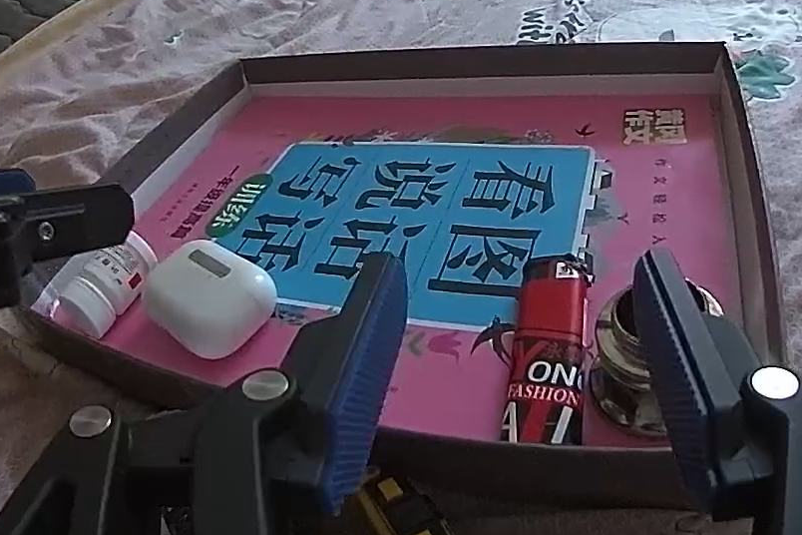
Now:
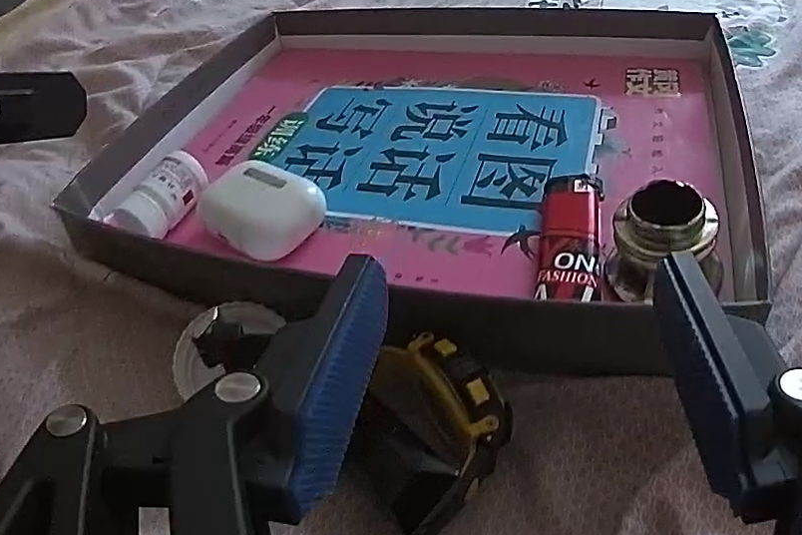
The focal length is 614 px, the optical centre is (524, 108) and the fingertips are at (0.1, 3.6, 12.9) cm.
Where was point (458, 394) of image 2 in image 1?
out of view
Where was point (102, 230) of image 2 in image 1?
[45, 321]
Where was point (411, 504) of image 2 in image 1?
out of view
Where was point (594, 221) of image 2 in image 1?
[577, 317]
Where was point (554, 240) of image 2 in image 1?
[529, 343]
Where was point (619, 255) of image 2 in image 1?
[605, 367]
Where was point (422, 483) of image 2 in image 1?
out of view
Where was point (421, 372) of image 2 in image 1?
[365, 514]
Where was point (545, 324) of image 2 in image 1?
[516, 455]
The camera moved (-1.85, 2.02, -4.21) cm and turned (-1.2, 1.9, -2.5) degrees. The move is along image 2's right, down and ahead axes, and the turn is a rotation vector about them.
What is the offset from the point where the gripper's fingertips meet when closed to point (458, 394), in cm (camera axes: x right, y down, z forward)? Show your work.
Match in image 1: out of view, so can't triangulate
Depth by eye ≈ 16.4 cm
Right of the camera ≈ -1.9 cm
Down from the camera ≈ 8.3 cm
Offset = (right, down, depth) - fingertips = (-1.9, 8.3, 16.4) - (0.1, 3.6, 12.9) = (-2.0, 4.7, 3.5) cm
Is that point where the fingertips would close? no
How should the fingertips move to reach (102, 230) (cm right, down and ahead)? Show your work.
Match in image 1: (45, 321)
Lens distortion: too large to triangulate
Depth by eye ≈ 21.1 cm
Right of the camera ≈ -17.9 cm
Down from the camera ≈ 5.1 cm
Offset = (right, down, depth) - fingertips = (-17.9, 5.1, 21.1) - (0.1, 3.6, 12.9) = (-18.0, 1.5, 8.2) cm
Is that point where the fingertips would close? no
